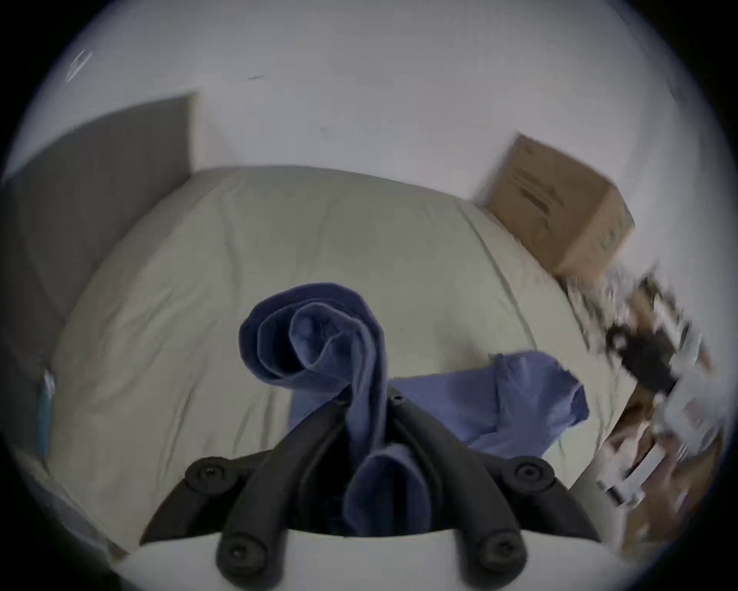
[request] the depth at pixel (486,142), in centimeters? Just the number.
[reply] 79.2
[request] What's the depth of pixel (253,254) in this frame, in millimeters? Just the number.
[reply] 387
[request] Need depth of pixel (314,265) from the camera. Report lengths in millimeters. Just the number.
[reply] 403
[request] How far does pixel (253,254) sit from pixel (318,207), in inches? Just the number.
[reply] 10.4
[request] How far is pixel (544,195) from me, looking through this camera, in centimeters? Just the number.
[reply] 69.1
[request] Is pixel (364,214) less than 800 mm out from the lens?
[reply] Yes
